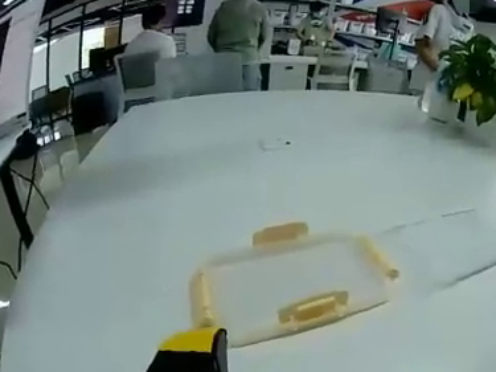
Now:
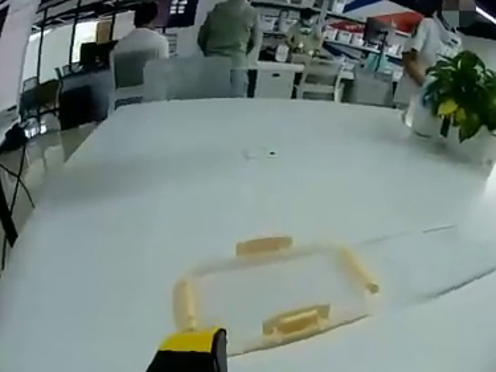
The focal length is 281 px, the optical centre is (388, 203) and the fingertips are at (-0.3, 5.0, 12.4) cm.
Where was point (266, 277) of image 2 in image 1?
[283, 266]
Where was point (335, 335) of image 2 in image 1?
[353, 322]
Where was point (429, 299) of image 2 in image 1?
[448, 285]
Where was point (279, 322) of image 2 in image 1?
[296, 310]
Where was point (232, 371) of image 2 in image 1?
[234, 369]
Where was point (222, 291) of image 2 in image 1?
[239, 282]
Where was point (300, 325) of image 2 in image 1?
[318, 312]
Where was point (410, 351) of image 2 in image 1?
[430, 338]
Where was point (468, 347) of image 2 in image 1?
[488, 334]
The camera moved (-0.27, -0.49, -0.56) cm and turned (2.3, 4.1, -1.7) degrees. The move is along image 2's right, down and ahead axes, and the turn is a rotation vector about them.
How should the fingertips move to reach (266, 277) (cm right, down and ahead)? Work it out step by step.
In image 1: (283, 266)
Lens distortion: too large to triangulate
Depth by eye ≈ 26.3 cm
Right of the camera ≈ -12.6 cm
Down from the camera ≈ 7.6 cm
From the fingertips = (right, down, depth) − fingertips = (-12.6, 7.6, 26.3) − (-0.3, 5.0, 12.4) = (-12.3, 2.6, 13.9) cm
If I closed now, would that point be between the fingertips? no
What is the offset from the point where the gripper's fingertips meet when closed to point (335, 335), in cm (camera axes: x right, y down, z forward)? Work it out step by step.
In image 1: (353, 322)
Lens distortion: too large to triangulate
Depth by eye ≈ 22.8 cm
Right of the camera ≈ -4.8 cm
Down from the camera ≈ 11.8 cm
From the fingertips = (right, down, depth) − fingertips = (-4.8, 11.8, 22.8) − (-0.3, 5.0, 12.4) = (-4.5, 6.8, 10.4) cm
If I closed now, would that point be between the fingertips? no
